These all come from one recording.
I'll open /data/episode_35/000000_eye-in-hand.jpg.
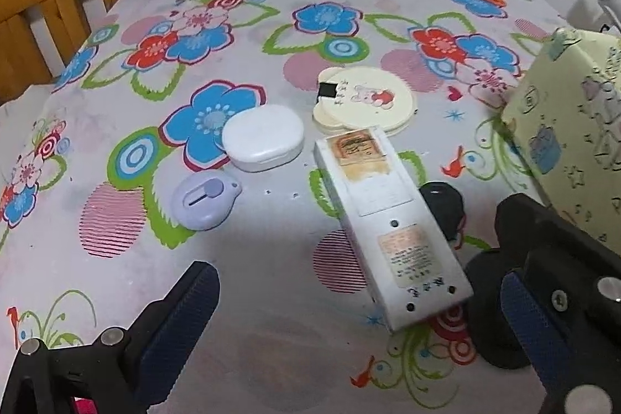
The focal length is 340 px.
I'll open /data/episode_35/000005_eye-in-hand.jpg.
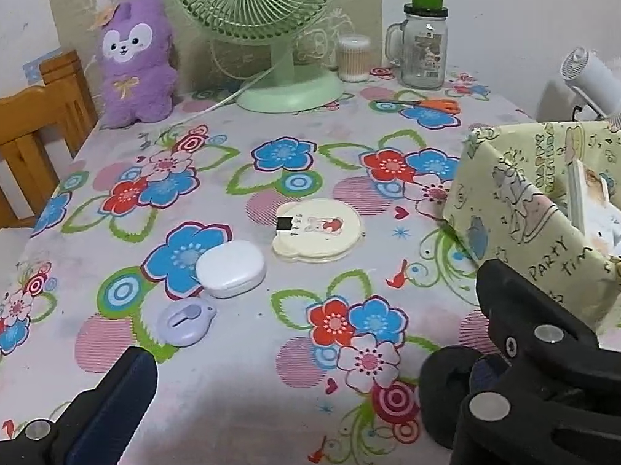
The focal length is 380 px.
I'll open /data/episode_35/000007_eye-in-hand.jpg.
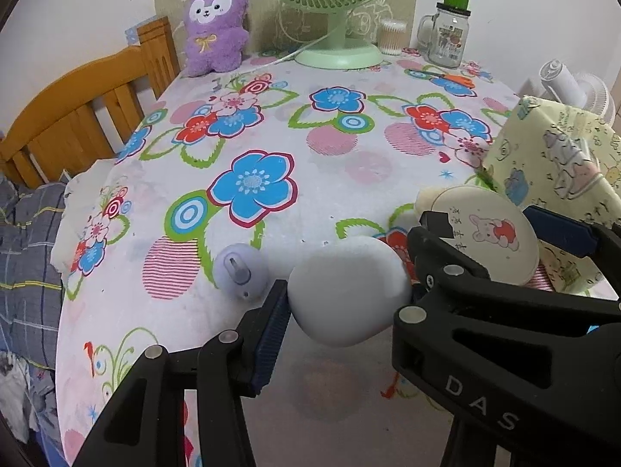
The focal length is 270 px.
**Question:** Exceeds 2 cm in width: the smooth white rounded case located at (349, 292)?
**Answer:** Yes

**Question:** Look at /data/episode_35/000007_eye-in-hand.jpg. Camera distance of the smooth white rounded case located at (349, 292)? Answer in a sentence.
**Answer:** The scene depth at the smooth white rounded case located at (349, 292) is 10.3 cm.

